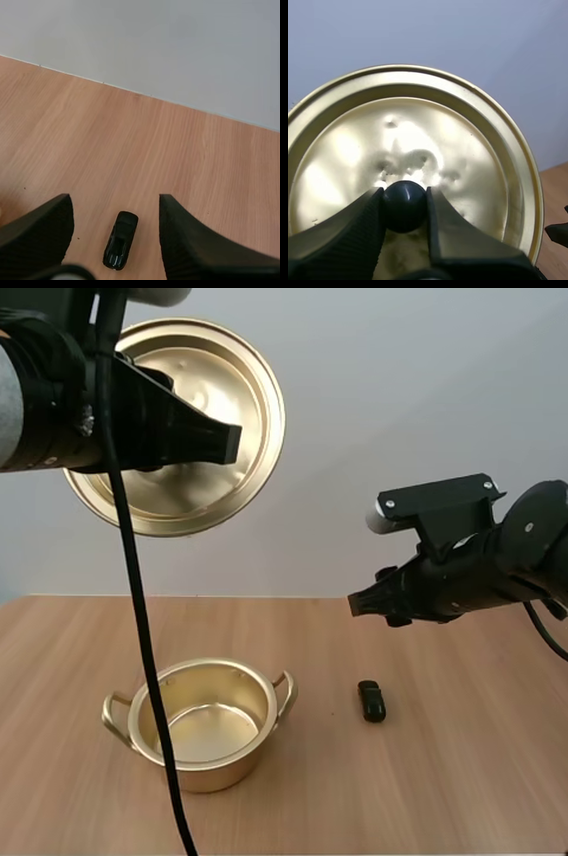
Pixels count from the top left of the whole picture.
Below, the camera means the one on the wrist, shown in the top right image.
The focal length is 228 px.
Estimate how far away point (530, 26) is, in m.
0.463
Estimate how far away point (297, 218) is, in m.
0.133
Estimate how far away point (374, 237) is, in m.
0.105
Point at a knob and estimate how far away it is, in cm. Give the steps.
Location: (404, 201)
Edge pixels: (403, 180), (406, 232)
Span in pixels = sqrt((406 - 403)^2 + (232 - 180)^2) = 52 px
True span ≈ 2.7 cm
Distance = focal length * true span / span in pixels = 228 * 2.7 / 52 = 11.8 cm
